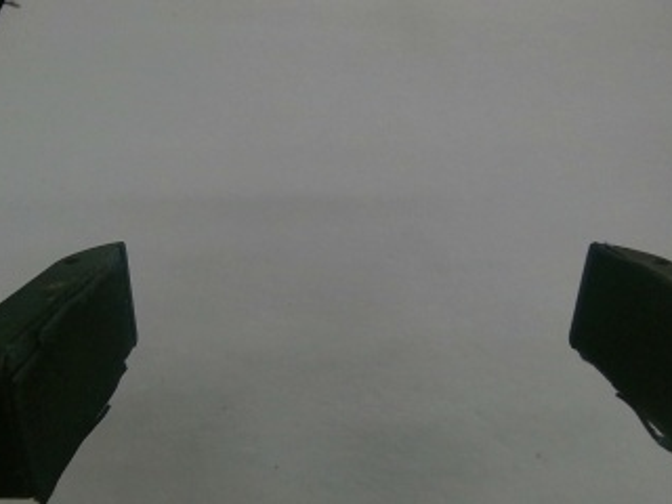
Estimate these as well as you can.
**How far apart are the spot at (559, 278) and the spot at (385, 158) in real space, point to point?**
It comes to 7.9 centimeters.

**Tell me which of the spot at (481, 255) and the spot at (15, 274) is more distant from the lens.**
I think the spot at (481, 255).

**Looking at this photo, what's the depth of the spot at (540, 204)?**
I'd say 18.8 centimeters.

**Estimate the distance from the camera to the spot at (385, 158).**
It's roughly 19.0 centimeters from the lens.

**How far is the spot at (267, 120) from the spot at (15, 274)?**
Somewhere around 11.1 centimeters.

**Compute the depth of the spot at (475, 370) in camera coordinates.**
I'd estimate 14.2 centimeters.

**Which is at a greater distance from the camera, the spot at (559, 278) or the spot at (267, 120)?**
That would be the spot at (267, 120).

**From the spot at (475, 370), how far is the spot at (481, 255)?**
Roughly 4.5 centimeters in a straight line.

